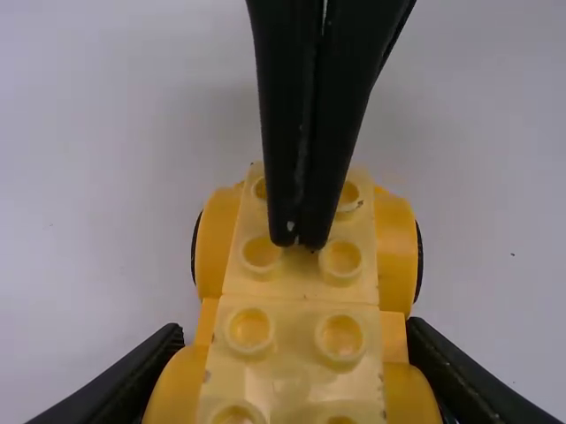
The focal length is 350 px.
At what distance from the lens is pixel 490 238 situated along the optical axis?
119mm

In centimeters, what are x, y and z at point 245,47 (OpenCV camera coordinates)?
(-2.5, -9.3, 19.0)

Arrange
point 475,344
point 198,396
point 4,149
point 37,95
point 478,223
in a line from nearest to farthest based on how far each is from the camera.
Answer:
point 198,396
point 475,344
point 478,223
point 4,149
point 37,95

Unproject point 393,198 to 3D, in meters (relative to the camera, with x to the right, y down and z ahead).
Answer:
(0.027, -0.005, 0.092)

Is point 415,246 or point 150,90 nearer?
point 415,246

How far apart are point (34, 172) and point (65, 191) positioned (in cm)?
1.9

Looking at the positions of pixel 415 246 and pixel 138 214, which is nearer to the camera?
pixel 415 246

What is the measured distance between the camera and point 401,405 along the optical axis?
2.51 inches

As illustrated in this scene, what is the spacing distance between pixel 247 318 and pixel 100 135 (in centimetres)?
12.8

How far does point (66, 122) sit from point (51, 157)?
0.022 m

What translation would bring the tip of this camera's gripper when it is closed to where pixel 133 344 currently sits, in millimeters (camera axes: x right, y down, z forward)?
(-47, 4, 7)

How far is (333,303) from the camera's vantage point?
66 mm

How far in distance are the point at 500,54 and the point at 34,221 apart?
0.231 metres

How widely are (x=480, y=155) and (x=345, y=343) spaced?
0.115 m

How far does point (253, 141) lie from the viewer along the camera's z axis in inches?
5.83

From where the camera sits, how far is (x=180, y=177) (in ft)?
0.451

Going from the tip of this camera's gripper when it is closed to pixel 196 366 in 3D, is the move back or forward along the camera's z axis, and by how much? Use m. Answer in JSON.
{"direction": "back", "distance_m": 0.026}

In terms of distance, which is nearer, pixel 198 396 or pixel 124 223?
pixel 198 396

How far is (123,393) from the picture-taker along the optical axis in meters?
0.061

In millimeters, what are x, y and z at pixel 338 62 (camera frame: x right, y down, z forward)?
(7, -21, 48)

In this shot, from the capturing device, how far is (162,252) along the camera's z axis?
119mm

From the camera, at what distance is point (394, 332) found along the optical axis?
7.9cm

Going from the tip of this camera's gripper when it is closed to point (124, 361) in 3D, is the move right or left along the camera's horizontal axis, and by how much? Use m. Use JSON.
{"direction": "left", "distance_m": 0.034}

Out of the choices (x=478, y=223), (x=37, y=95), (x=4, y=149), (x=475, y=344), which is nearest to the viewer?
(x=475, y=344)

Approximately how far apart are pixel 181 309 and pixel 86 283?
3.5cm

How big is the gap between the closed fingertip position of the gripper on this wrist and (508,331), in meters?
0.062

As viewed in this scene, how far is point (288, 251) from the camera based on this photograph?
0.072m
